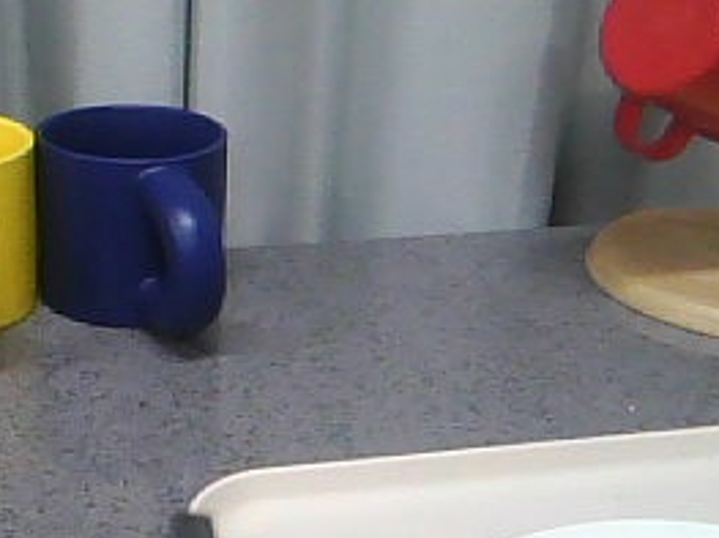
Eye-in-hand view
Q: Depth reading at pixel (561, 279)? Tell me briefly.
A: Maybe 68.8 cm.
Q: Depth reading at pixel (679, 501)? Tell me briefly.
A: Maybe 50.0 cm.
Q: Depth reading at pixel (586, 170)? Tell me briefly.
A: Maybe 76.9 cm.
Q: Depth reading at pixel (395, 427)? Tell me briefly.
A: Maybe 53.7 cm.
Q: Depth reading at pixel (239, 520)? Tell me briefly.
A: Maybe 46.0 cm.
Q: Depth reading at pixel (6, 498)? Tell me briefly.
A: Maybe 46.5 cm.
